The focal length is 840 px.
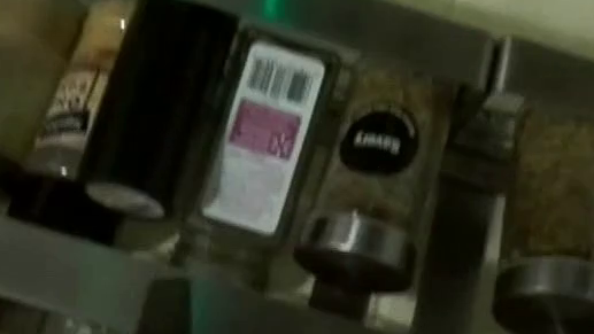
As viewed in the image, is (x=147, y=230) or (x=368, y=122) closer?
(x=368, y=122)

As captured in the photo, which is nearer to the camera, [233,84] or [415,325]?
[233,84]

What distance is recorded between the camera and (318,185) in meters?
0.32

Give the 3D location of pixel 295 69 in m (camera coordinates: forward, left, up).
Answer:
(0.323, 0.001, 0.037)

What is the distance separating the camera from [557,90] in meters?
0.33

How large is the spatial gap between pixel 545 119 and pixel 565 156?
1.9cm

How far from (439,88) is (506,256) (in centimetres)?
6.8

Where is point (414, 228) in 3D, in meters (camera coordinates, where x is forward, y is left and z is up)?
(0.304, -0.042, -0.022)

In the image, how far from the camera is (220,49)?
31.8 cm

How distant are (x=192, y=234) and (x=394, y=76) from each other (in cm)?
9.8

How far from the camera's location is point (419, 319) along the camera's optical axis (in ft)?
1.19

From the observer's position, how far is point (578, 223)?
29.7 cm

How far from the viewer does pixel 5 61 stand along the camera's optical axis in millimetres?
323

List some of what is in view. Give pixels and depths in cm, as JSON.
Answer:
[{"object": "spice bottle", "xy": [372, 176], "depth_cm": 30.5}]

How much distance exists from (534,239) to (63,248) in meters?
0.16

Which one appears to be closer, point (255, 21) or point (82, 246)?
point (82, 246)

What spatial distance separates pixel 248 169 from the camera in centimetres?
31.7

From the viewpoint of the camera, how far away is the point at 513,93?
1.063ft
